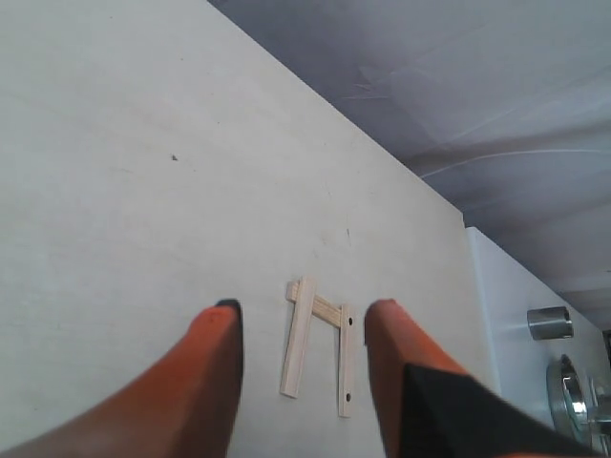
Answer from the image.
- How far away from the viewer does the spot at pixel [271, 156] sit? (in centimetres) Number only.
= 50.8
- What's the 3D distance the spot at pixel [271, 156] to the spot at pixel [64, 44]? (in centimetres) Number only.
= 22.4
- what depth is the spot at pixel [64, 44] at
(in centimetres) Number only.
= 34.3
